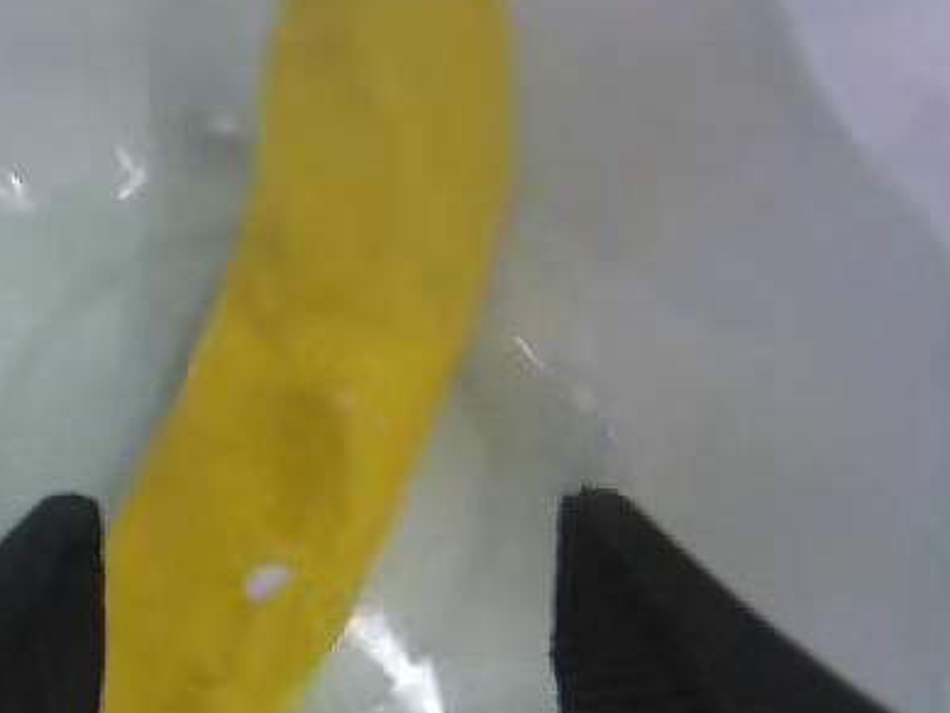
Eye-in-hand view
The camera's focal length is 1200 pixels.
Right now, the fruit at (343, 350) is 58mm from the gripper tips.
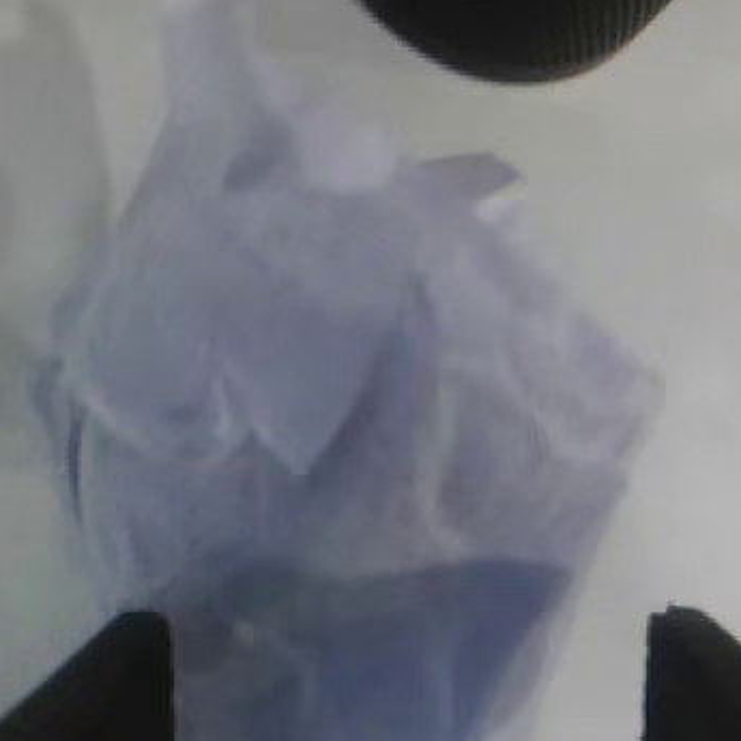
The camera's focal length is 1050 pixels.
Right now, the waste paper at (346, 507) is 22mm from the gripper tips.
